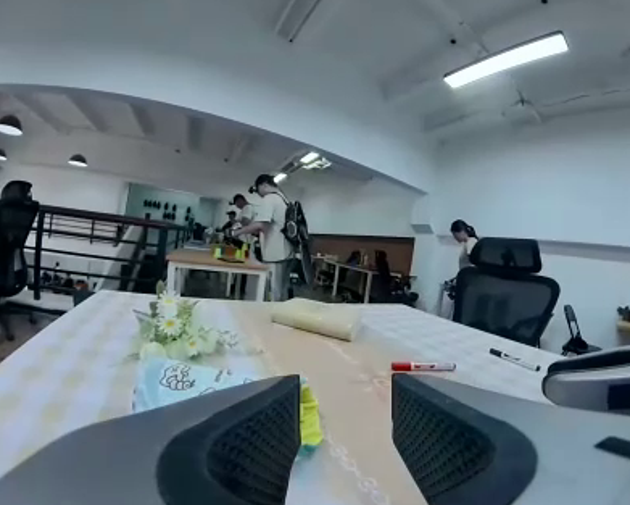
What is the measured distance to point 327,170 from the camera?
5.686 m

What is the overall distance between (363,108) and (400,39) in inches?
42.74

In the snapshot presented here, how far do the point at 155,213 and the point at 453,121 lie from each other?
6151 mm

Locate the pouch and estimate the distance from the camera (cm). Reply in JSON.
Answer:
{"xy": [192, 379], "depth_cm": 25.2}

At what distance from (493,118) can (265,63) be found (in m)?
3.308

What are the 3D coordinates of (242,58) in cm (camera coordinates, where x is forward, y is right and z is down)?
(247.0, -91.4, -230.3)

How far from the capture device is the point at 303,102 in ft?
9.385

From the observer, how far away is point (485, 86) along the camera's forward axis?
2451 mm

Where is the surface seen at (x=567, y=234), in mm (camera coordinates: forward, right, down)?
(2102, 3107, -252)

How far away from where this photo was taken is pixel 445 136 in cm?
375.2

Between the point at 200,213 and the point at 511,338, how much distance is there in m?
5.738

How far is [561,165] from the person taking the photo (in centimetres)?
219.1

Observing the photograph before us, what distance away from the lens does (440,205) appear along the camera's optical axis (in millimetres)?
3750

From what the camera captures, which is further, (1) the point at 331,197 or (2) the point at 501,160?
(1) the point at 331,197

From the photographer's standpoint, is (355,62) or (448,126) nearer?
(355,62)

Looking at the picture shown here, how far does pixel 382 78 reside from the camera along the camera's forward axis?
316.2cm

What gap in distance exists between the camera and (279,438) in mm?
76

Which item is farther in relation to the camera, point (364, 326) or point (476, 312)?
point (476, 312)
